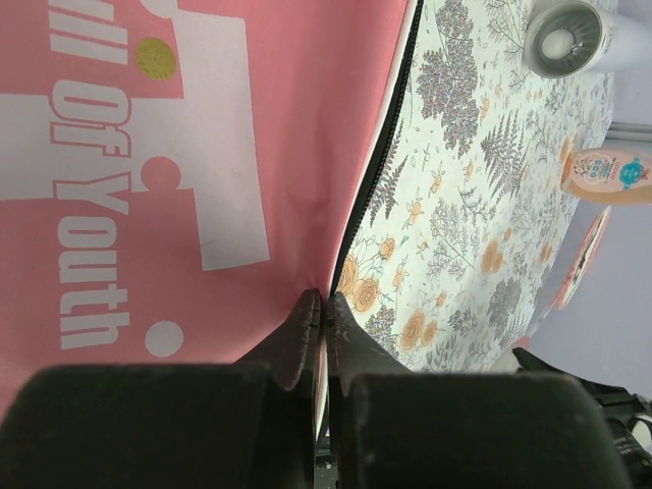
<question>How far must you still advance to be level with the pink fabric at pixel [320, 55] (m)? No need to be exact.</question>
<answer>0.06 m</answer>
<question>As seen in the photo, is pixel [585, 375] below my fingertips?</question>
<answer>yes</answer>
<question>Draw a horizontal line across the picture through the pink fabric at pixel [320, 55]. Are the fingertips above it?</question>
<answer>no</answer>
